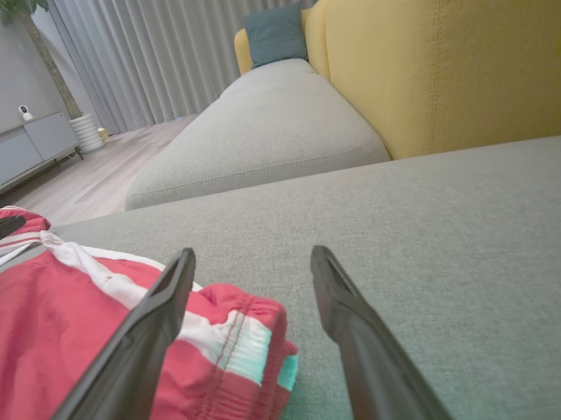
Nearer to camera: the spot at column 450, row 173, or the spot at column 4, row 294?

the spot at column 4, row 294

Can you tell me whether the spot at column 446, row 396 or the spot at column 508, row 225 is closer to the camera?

the spot at column 446, row 396

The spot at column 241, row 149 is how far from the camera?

0.589 metres

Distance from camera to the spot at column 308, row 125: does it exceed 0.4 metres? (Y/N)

Y

